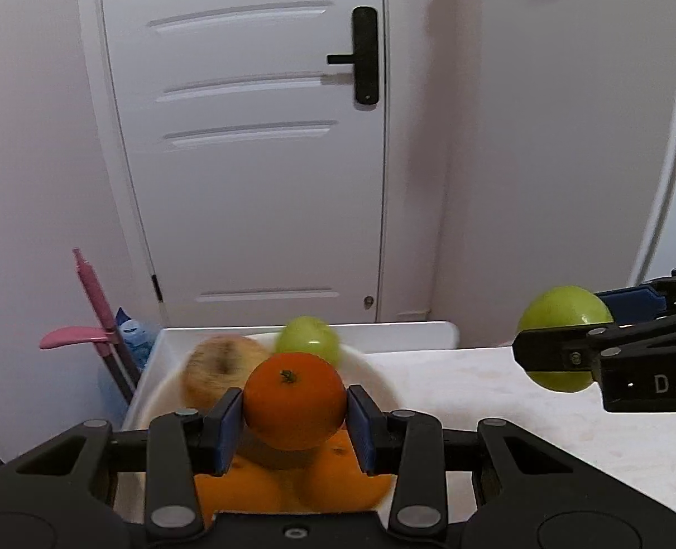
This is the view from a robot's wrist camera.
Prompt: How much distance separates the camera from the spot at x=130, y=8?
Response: Approximately 858 mm.

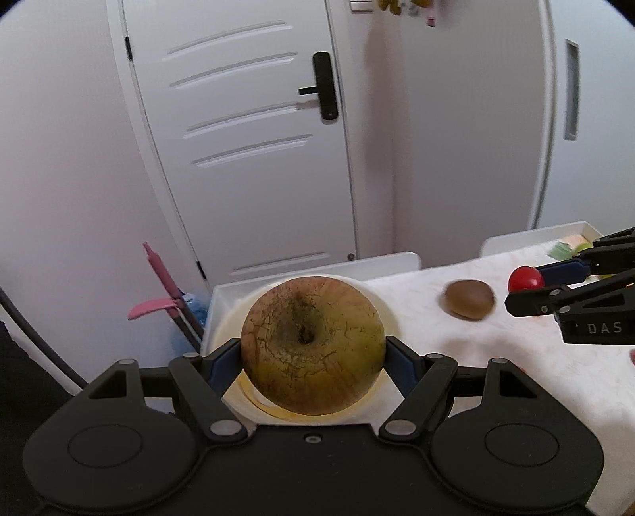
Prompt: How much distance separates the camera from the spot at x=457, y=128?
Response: Approximately 627 mm.

